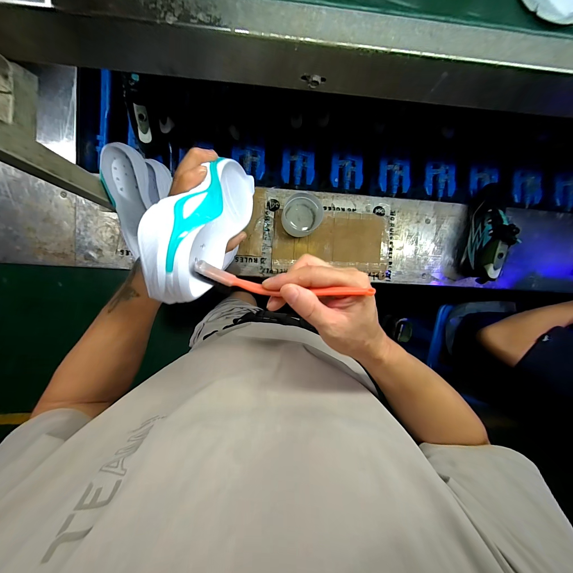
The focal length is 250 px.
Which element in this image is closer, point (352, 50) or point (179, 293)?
point (179, 293)

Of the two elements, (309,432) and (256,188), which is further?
(256,188)

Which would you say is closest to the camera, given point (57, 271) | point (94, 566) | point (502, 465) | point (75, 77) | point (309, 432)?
point (94, 566)

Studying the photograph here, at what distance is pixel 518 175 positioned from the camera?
73.9cm

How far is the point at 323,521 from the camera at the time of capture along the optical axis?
0.550 ft

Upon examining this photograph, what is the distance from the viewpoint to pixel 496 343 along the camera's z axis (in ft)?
1.782

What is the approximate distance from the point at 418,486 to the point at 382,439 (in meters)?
0.042

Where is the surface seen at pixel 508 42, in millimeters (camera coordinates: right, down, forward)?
(271, -298, 304)

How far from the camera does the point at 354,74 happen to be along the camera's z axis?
1.087 ft

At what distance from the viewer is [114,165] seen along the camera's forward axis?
52.3 centimetres

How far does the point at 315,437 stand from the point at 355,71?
0.437 m

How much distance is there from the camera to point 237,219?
35.2 cm

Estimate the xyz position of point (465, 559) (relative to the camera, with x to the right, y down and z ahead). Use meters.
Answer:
(0.119, 0.182, 0.166)

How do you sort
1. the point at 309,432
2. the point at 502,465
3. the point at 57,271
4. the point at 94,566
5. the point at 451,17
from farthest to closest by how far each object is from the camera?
the point at 57,271, the point at 451,17, the point at 502,465, the point at 309,432, the point at 94,566

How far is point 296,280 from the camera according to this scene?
22.9cm

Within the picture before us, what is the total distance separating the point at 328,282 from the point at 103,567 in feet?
0.763

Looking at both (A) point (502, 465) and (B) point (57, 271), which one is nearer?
(A) point (502, 465)

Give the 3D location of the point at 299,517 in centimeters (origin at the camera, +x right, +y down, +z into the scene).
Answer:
(0.9, 15.5, 16.7)

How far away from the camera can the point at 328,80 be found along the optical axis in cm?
34.2

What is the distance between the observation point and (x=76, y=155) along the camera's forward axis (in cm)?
61.8

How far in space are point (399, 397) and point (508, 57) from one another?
1.423 feet

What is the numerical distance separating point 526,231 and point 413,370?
2.421ft

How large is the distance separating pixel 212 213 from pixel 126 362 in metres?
0.273
